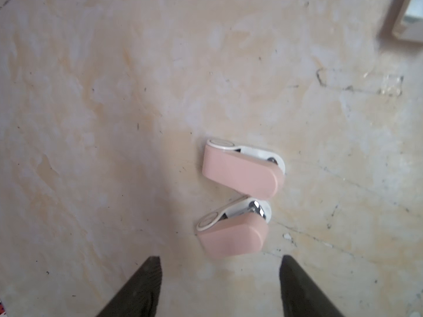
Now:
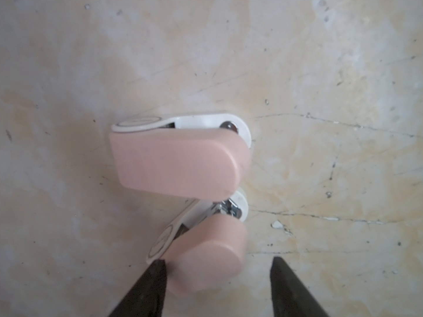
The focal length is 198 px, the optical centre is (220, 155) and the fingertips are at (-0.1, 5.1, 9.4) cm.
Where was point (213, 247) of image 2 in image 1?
[248, 230]
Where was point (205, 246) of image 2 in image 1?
[244, 227]
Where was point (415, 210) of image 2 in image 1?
[391, 258]
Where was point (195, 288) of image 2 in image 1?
[226, 257]
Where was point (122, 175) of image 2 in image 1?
[206, 170]
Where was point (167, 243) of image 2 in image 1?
[213, 221]
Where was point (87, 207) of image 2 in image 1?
[165, 183]
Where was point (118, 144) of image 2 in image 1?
[212, 153]
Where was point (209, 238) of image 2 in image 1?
[247, 223]
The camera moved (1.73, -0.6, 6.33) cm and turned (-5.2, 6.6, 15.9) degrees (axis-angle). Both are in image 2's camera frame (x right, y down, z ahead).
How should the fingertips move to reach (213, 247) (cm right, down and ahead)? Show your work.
In image 1: (248, 230)
Lens distortion: small
Corrected for the turn = (248, 230) rotated by (5.2, -6.6, -15.9) degrees = (241, 202)
Parallax in y = 202 - 247 = -45 px
Pixels from centre = 202 - 155 = 47 px
Depth = (focal length × move down - pixels from centre × move ahead) / parallax = (198 × (-0.6) - 47 × 6.33) / (-45) = (-118.8 - 297.51) / (-45) = -416.31 / (-45) = 9.3 cm
Right of the camera ≈ -0.3 cm
Down from the camera ≈ 4.1 cm
From the fingertips = (right, down, depth) - fingertips = (-0.3, 4.1, 9.3) - (-0.1, 5.1, 9.4) = (-0.2, -1.0, -0.1) cm
Between the fingers? yes
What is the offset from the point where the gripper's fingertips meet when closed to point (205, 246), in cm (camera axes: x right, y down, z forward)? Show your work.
In image 1: (244, 227)
Lens distortion: small
Corrected for the turn = (244, 227) rotated by (5.2, -6.6, -15.9) degrees = (237, 201)
Parallax in y = 201 - 246 = -45 px
Pixels from centre = 201 - 155 = 46 px
Depth = (focal length × move down - pixels from centre × move ahead) / parallax = (198 × (-0.6) - 46 × 6.33) / (-45) = (-118.8 - 291.18) / (-45) = -409.98 / (-45) = 9.1 cm
Right of the camera ≈ -0.7 cm
Down from the camera ≈ 3.9 cm
From the fingertips = (right, down, depth) - fingertips = (-0.7, 3.9, 9.1) - (-0.1, 5.1, 9.4) = (-0.6, -1.2, -0.3) cm
Between the fingers? maybe
